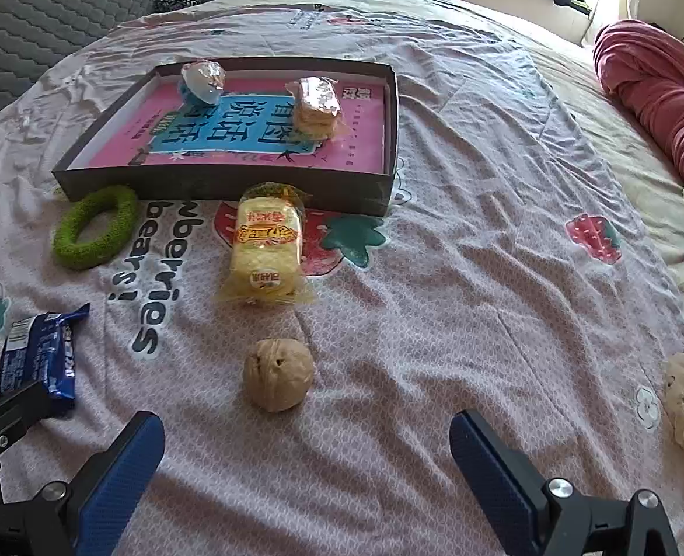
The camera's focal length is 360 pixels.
Query: Tell me whether point 80,415 is closer to the camera than point 70,328.
Result: Yes
Query: Tell me whether point 163,310 is closer to the camera than point 476,273.
Result: Yes
Query: Tell me whether point 300,16 is closer to the camera than point 220,340.
Result: No
